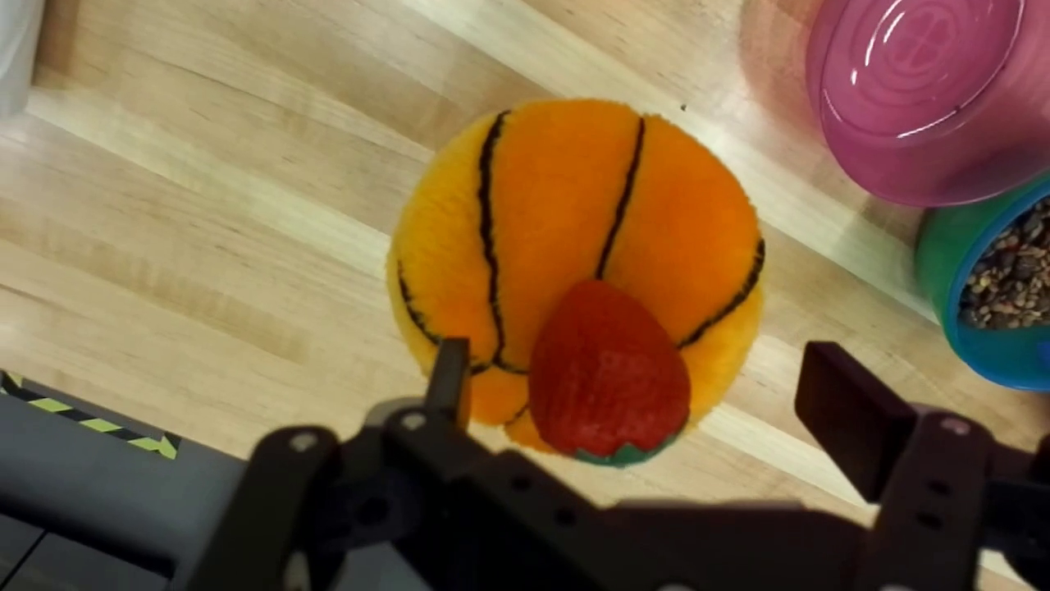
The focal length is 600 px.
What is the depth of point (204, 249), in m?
0.324
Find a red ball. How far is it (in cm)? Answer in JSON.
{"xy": [608, 373], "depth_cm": 14.8}
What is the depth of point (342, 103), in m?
0.282
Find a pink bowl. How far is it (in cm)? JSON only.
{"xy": [919, 98], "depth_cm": 27.5}
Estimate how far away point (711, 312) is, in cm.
18.3
